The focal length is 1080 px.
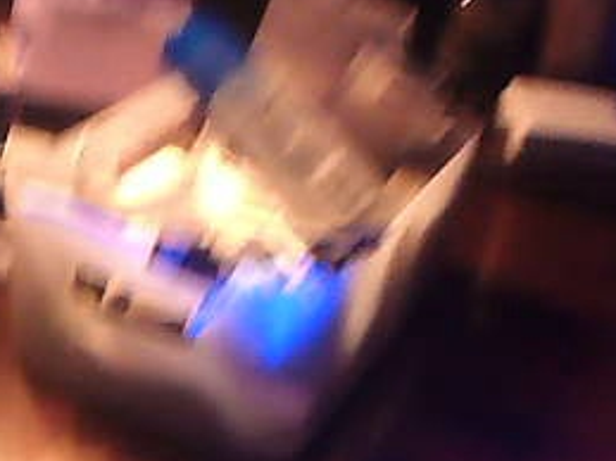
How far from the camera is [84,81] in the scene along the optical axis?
65.1 cm

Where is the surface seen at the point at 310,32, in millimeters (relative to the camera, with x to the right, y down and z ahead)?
(1, -101, 572)

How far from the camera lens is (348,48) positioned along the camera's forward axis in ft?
1.871

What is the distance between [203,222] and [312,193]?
0.051 m

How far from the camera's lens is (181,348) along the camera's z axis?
427mm

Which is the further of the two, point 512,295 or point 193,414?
point 512,295

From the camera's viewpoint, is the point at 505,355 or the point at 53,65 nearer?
the point at 505,355

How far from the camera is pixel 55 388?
465 mm

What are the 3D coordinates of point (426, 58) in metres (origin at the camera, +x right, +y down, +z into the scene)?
(0.091, -0.131, 0.856)

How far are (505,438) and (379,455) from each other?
0.062m

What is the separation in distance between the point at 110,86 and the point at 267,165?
7.15 inches

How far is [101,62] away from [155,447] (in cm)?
28.5

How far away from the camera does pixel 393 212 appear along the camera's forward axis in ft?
1.590

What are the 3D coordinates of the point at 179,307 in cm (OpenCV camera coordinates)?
(-5.0, 3.0, 41.7)

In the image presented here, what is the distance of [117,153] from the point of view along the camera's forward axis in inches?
19.97

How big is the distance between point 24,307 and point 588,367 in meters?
0.275

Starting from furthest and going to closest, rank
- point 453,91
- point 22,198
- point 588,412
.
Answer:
point 453,91 > point 588,412 > point 22,198

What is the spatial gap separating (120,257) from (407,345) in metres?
0.175

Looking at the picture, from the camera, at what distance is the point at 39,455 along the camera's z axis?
1.404 feet

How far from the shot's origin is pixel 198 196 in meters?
0.504

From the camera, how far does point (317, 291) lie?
0.405m

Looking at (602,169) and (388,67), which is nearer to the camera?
(388,67)

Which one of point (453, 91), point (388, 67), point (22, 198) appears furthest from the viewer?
point (453, 91)
